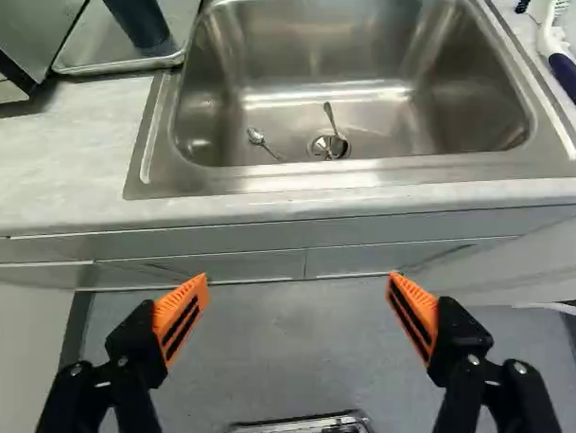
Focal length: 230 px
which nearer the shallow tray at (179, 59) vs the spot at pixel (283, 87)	shallow tray at (179, 59)
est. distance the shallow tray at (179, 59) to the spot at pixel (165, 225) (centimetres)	29
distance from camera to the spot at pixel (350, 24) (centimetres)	50
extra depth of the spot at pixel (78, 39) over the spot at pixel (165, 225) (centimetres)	8
